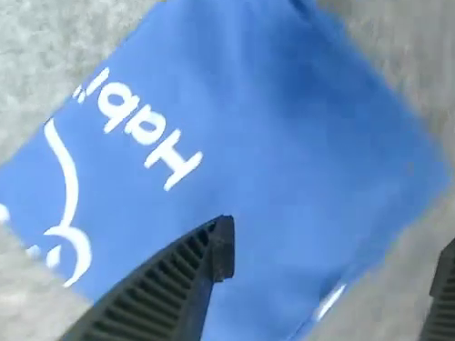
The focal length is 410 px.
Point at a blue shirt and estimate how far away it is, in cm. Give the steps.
Location: (263, 125)
Opposite edges: (108, 57), (345, 286)
Apparent size = √((345 − 108)² + (286 − 57)²) = 330 px
Actual size ≈ 15.7 cm
Depth = focal length × actual size / apparent size = 410 × 15.7 / 330 = 19.5 cm
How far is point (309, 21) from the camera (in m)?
0.18
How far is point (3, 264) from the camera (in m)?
0.21
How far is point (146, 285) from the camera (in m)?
0.10
